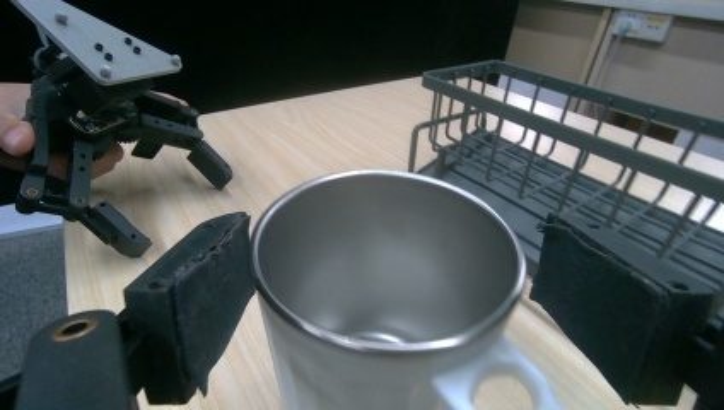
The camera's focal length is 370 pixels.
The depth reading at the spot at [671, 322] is 6 centimeters.
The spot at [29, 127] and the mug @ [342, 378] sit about 25 centimeters from each other.
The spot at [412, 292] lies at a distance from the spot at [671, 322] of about 12 centimeters.
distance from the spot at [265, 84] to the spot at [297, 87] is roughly 10 centimeters
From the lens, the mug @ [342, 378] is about 9 centimeters away.
